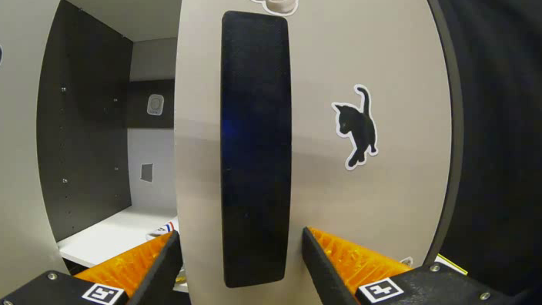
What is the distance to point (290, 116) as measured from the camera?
157 millimetres

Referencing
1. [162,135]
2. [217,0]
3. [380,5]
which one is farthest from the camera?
[162,135]

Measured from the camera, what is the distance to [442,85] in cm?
18.7

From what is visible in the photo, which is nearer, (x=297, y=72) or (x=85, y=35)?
(x=297, y=72)

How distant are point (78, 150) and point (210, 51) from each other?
362mm

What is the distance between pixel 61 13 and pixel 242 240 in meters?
0.442

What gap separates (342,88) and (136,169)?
20.26 inches

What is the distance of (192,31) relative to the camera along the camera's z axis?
0.449ft

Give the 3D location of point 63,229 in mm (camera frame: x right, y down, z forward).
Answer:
(-337, 168, 282)

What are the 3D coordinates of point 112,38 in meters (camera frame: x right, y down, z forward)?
(-0.329, -0.264, 0.380)

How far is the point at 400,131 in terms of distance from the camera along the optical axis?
0.180 meters

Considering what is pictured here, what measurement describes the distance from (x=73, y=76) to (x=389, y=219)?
1.613 feet

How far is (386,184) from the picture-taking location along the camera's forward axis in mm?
182

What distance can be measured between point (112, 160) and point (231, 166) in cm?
42.5

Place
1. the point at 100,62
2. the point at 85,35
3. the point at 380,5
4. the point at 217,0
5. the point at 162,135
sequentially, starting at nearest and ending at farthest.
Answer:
the point at 217,0
the point at 380,5
the point at 85,35
the point at 100,62
the point at 162,135

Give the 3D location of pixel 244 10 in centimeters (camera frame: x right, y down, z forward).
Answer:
(-1.6, -11.0, 14.2)

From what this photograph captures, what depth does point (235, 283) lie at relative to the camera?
0.523 ft

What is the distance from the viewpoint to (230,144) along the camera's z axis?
14.8cm

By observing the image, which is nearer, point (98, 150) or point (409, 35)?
point (409, 35)

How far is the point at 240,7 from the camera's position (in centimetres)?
14.1

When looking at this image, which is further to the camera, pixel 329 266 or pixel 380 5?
pixel 380 5

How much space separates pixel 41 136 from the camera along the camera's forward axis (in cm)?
23.7

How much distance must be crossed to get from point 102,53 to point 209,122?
41.1cm
